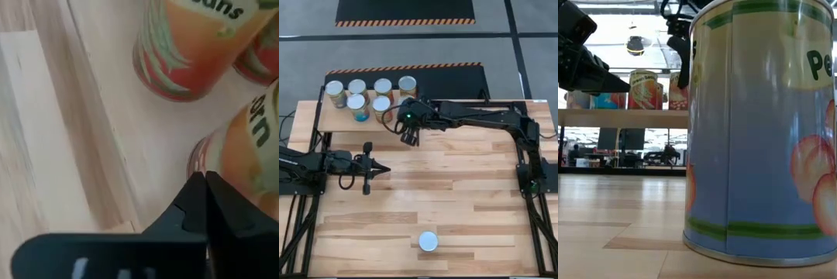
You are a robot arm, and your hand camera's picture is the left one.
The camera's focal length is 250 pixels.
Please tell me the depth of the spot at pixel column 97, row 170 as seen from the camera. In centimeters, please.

30.3 centimeters.

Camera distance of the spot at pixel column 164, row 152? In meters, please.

0.165 meters.

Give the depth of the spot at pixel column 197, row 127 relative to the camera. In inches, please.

6.9 inches.

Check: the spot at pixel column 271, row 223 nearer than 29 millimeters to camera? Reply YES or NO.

NO.

